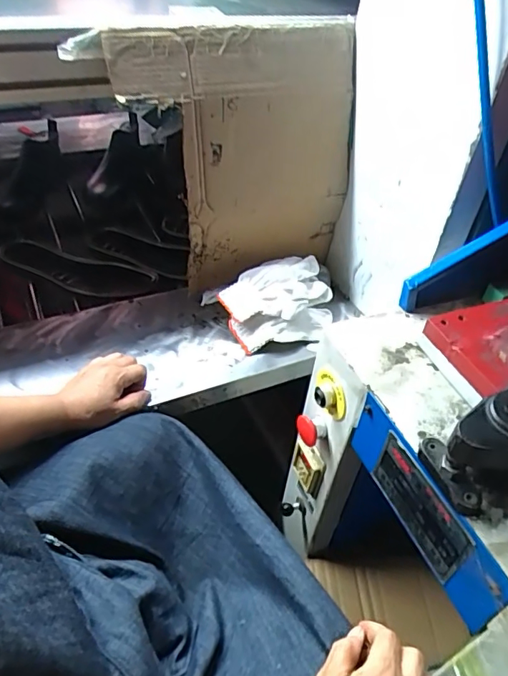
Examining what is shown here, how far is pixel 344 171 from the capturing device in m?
0.762

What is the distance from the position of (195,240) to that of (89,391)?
0.265 metres

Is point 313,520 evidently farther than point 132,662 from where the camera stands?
Yes

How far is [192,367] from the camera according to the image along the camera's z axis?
2.401 ft

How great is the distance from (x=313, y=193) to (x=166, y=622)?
602 millimetres

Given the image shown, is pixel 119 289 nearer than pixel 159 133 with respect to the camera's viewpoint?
Yes

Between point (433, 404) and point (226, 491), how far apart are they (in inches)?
9.78

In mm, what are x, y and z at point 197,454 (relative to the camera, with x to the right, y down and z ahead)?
(-69, 143, 611)

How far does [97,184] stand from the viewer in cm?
102.1

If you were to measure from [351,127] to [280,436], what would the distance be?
835 mm

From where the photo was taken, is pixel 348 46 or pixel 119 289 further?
pixel 119 289

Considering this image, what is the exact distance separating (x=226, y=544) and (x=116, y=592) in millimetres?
175

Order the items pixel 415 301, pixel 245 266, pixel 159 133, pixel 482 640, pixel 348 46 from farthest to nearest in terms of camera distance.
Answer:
pixel 159 133 → pixel 245 266 → pixel 348 46 → pixel 415 301 → pixel 482 640

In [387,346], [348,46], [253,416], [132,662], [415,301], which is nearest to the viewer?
[132,662]

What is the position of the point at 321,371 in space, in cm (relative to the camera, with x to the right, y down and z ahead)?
(7.7, 3.9, 57.2)

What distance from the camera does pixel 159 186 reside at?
3.878 feet

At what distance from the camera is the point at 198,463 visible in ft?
2.003

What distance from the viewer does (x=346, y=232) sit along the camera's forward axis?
2.671 ft

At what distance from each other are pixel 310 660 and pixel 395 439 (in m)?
0.211

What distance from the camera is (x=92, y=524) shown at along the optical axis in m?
0.516

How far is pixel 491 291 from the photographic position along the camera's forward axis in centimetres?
57.5

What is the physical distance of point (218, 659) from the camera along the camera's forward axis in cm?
48.7

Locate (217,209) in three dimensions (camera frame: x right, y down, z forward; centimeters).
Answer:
(-5.2, -18.0, 70.0)
